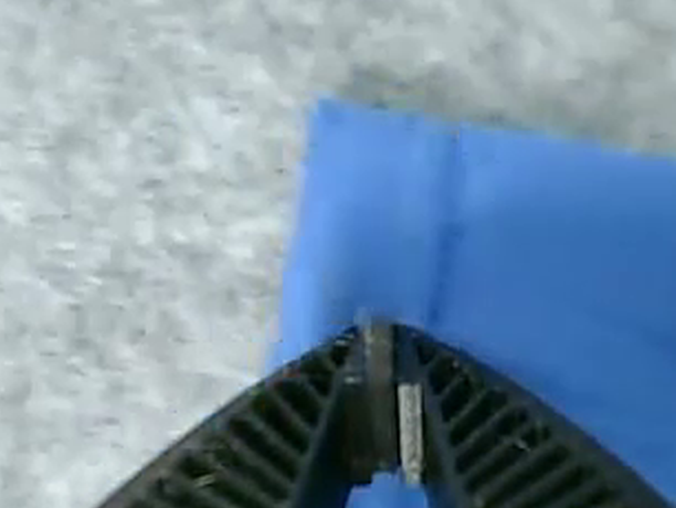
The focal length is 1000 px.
Need the camera-distance difference: the surface at (553, 374) minus the surface at (436, 398).
0.9 inches.

How much distance separates the camera from the surface at (297, 127)?
a: 5.6 inches
b: 8.8 inches
a

Give me the depth of the surface at (438, 5).
a: 9.6 inches
b: 5.4 inches
c: 17.1 inches
b

is the surface at (12, 144) nearer to camera compared to the surface at (246, 422)
a: Yes
b: No
b

What's the z-distance of the surface at (537, 78) from the camera?
a: 8.0 inches
b: 5.4 inches
b

Let me check the distance from the surface at (297, 127) to the surface at (246, 422).
a: 1.9 inches
b: 0.9 inches
a

